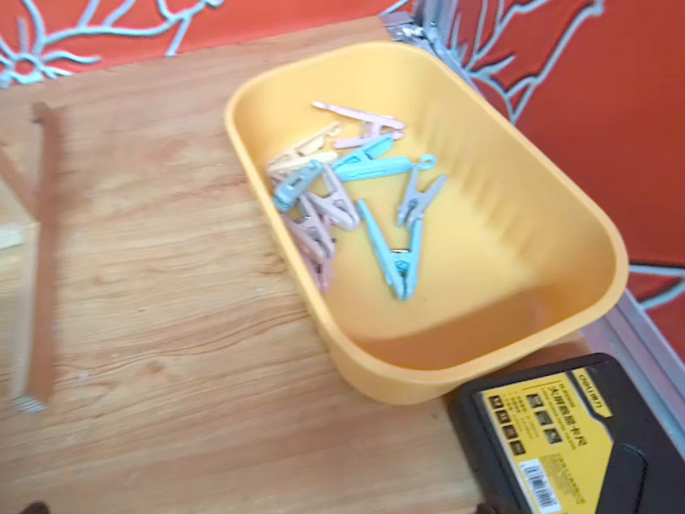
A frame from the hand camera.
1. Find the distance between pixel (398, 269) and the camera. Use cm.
Approximately 30.4 cm.
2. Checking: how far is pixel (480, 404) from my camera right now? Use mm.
Approximately 245 mm.
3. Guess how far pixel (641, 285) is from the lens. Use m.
Approximately 0.365 m.
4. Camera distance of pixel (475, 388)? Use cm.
Approximately 25.1 cm.
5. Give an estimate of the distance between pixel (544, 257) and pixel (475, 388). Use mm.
Approximately 97 mm.
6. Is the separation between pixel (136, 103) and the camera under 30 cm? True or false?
False.
